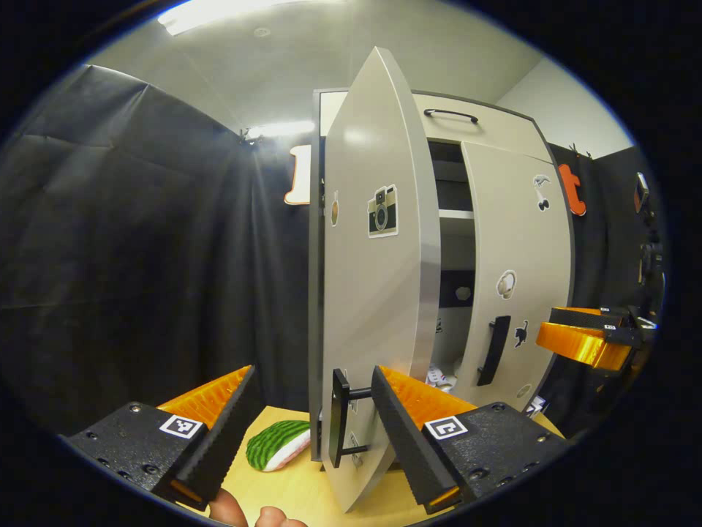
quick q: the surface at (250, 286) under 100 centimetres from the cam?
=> yes
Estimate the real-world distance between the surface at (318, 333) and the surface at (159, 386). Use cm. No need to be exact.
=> ~50 centimetres
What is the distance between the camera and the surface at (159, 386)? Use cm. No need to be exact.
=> ~37 centimetres
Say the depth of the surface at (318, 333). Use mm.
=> ~347 millimetres
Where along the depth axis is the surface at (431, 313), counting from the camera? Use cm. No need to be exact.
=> ~12 centimetres
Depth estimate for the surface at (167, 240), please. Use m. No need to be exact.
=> ~0.45 metres
